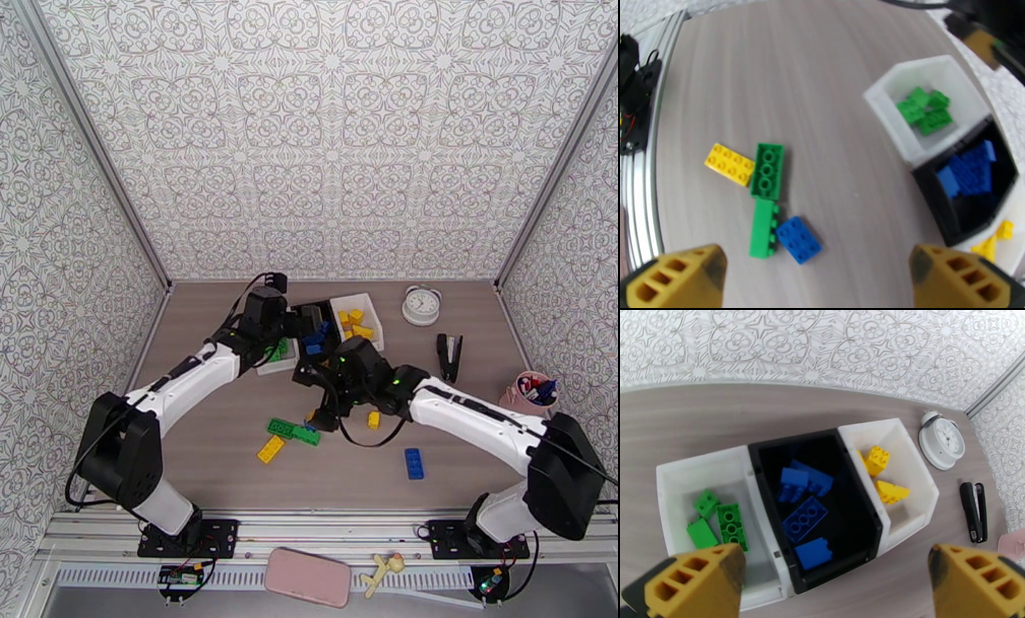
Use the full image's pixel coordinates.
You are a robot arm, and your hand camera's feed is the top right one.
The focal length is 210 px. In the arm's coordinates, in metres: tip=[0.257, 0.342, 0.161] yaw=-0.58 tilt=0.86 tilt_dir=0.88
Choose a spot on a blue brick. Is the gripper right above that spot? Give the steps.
Blue brick: pixel (798, 239)
Going straight down, the gripper lands at: (808, 247)
Gap right in the image: about -0.010 m
Gap up in the image: about 0.009 m
Image right, in the arm's axes = (cos(yaw), sin(yaw)) = (cos(-0.58), sin(-0.58)) = (0.836, -0.548)
Image up, in the arm's axes = (-sin(yaw), cos(yaw)) = (0.548, 0.836)
Move = gap right * image right + gap up * image up = -0.010 * (0.836, -0.548) + 0.009 * (0.548, 0.836) = (-0.003, 0.013) m
New position = tip + move = (0.257, 0.342) + (-0.003, 0.013) = (0.254, 0.355) m
Length of the move = sqrt((-0.003)^2 + 0.013^2) = 0.013 m
Lined up (within 0.02 m)? 0.013 < 0.02, so yes
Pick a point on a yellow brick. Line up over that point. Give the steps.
Yellow brick: pixel (729, 163)
Going straight down, the gripper lands at: (808, 247)
Gap right in the image: about -0.098 m
Gap up in the image: about 0.093 m
Image right, in the arm's axes = (cos(yaw), sin(yaw)) = (cos(-0.58), sin(-0.58)) = (0.836, -0.548)
Image up, in the arm's axes = (-sin(yaw), cos(yaw)) = (0.548, 0.836)
Move = gap right * image right + gap up * image up = -0.098 * (0.836, -0.548) + 0.093 * (0.548, 0.836) = (-0.031, 0.131) m
New position = tip + move = (0.257, 0.342) + (-0.031, 0.131) = (0.226, 0.473) m
Length of the move = sqrt((-0.031)^2 + 0.131^2) = 0.135 m
Lined up before moving (within 0.02 m)? 0.135 >= 0.02, so no
